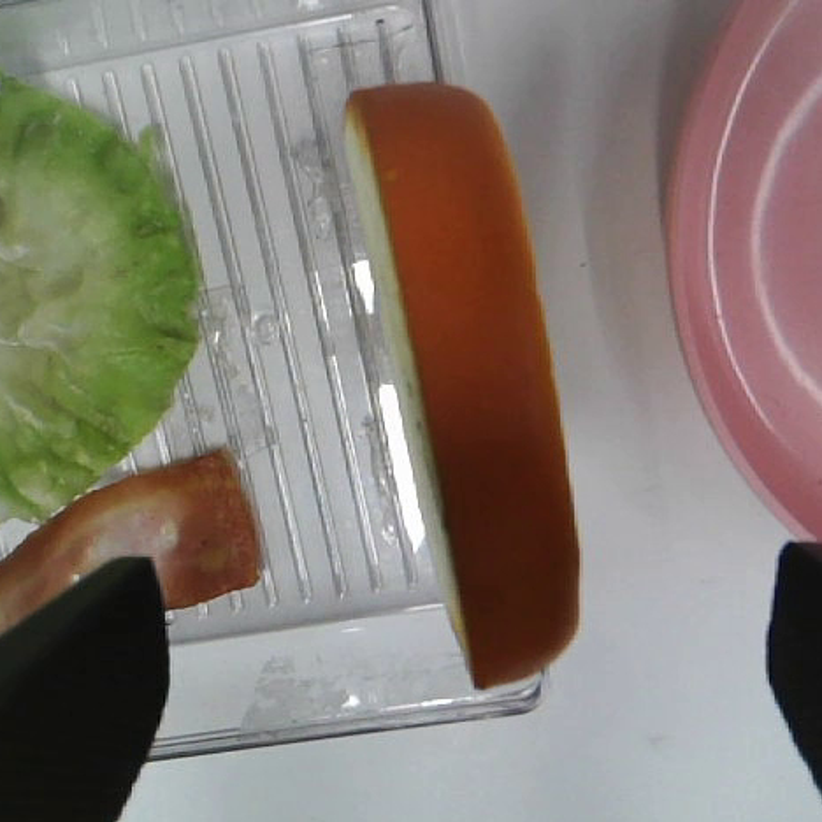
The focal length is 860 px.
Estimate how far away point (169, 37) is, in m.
0.24
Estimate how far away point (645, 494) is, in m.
0.26
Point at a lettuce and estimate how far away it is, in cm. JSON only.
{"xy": [27, 317], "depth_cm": 22.9}
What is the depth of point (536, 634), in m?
0.13
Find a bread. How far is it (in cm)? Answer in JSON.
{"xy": [475, 369], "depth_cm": 11.2}
